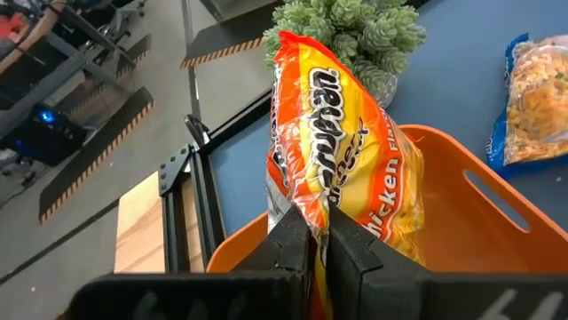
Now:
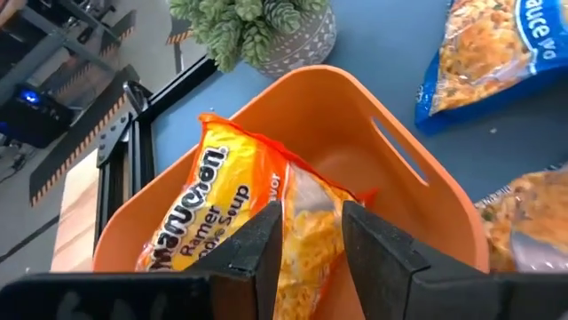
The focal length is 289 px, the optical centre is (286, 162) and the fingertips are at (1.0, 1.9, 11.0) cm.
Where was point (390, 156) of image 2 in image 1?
[480, 203]
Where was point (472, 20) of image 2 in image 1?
[536, 86]
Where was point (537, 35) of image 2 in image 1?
out of view
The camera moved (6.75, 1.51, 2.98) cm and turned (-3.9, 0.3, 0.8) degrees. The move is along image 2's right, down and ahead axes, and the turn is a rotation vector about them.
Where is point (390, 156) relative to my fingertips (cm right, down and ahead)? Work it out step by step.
In image 1: (480, 203)
Lens distortion: small
With the camera's turn undone = (480, 203) rotated by (3.9, -0.3, -0.8) degrees = (477, 180)
Parallax in x = 477 - 390 = 87 px
Pixels from centre = 477 - 286 = 191 px
Depth = (focal length · move right - pixels from centre · move ahead) / parallax = (289 · 6.75 - 191 · 2.98) / 87 = (1950.75 - 569.18) / 87 = 1381.57 / 87 = 15.9 cm
Right of the camera = (x - centre x) · depth / focal length = (390 - 286) · 15.9 / 289 = 5.7 cm
Down from the camera = (y - centre y) · depth / focal length = (156 - 162) · 15.9 / 289 = -0.3 cm
From the fingertips = (right, down, depth) - fingertips = (5.7, -0.3, 15.9) - (1.0, 1.9, 11.0) = (4.7, -2.2, 4.9) cm
Between the fingers? no
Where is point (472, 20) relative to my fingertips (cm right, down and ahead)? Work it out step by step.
In image 1: (536, 86)
Lens distortion: small
With the camera's turn undone = (536, 86) rotated by (3.9, -0.3, -0.8) degrees = (537, 61)
Parallax in x = 537 - 472 = 65 px
Pixels from centre = 537 - 286 = 251 px
Depth = (focal length · move right - pixels from centre · move ahead) / parallax = (289 · 6.75 - 251 · 2.98) / 65 = (1950.75 - 747.98) / 65 = 1202.77 / 65 = 18.5 cm
Right of the camera ≈ 12.1 cm
Down from the camera ≈ -9.2 cm
From the fingertips = (right, down, depth) - fingertips = (12.1, -9.2, 18.5) - (1.0, 1.9, 11.0) = (11.1, -11.1, 7.5) cm
Between the fingers? no
